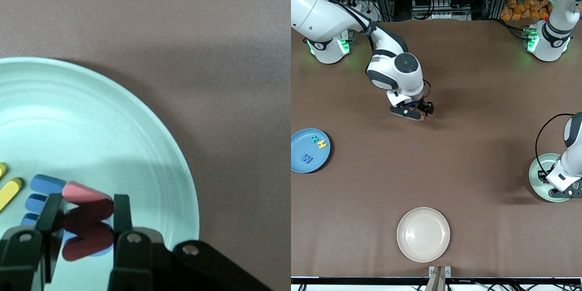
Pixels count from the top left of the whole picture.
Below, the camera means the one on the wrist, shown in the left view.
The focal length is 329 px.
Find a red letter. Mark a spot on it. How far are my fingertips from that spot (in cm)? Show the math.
Where the fingertips would meet: at (87, 223), depth ≈ 16.4 cm
Red letter: at (86, 223), depth ≈ 14.5 cm
Forward = object depth − fingertip depth = 14.5 − 16.4 = -1.9 cm
Right of the fingertips ≈ 0.1 cm
Down from the fingertips ≈ -0.7 cm
Straight-line distance = √(forward² + right² + down²) = √((-1.9)² + 0.1² + (-0.7)²) = 2.0 cm
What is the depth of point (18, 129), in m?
0.21
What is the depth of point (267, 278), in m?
0.22
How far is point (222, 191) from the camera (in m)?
0.21
